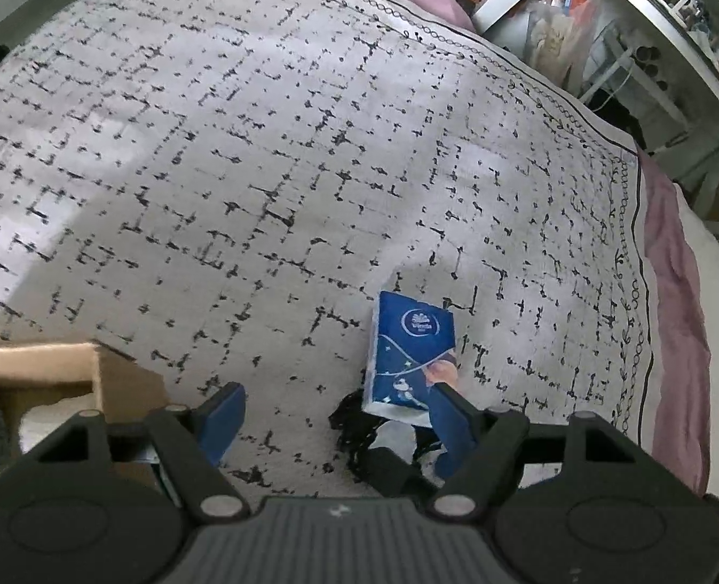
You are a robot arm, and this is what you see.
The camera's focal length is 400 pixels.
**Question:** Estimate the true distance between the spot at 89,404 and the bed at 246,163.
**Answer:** 0.192 m

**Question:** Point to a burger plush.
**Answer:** This image doesn't seem to have a burger plush in it.

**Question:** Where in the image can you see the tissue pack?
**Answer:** 409,355

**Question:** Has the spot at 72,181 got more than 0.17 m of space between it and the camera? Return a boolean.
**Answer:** true

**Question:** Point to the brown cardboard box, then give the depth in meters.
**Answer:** 49,365, 0.122 m

